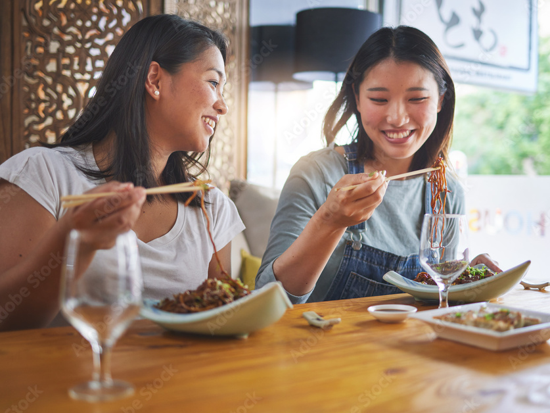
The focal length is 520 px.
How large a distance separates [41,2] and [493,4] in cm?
372

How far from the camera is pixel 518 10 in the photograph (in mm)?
4724

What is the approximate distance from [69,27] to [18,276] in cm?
235

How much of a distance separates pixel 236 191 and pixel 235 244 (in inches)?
13.9

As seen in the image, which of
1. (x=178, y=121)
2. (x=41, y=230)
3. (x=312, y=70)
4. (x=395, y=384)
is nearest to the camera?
(x=395, y=384)

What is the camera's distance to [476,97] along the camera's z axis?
16513 millimetres

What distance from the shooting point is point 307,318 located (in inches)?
43.3

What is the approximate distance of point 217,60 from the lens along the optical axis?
65.2 inches

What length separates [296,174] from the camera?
6.26 feet

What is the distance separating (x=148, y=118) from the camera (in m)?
1.63

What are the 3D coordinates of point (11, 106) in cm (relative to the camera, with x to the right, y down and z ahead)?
(-149, -56, 293)

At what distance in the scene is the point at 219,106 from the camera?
1635mm

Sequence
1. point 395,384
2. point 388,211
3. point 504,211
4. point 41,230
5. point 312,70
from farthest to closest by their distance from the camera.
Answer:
point 504,211 > point 312,70 > point 388,211 > point 41,230 > point 395,384

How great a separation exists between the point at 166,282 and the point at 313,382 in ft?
2.72

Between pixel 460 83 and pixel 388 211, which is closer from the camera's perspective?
pixel 388 211

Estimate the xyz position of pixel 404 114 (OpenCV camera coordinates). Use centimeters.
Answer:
(47, -33, 187)

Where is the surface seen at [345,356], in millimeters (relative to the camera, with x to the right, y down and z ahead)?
(122, 258, 889)

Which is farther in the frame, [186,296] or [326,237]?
[326,237]

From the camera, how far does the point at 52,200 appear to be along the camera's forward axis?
53.2 inches

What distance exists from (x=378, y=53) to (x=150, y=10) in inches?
76.8

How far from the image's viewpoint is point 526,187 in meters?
4.51

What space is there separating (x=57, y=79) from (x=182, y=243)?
6.47ft

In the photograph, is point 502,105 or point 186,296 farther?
point 502,105
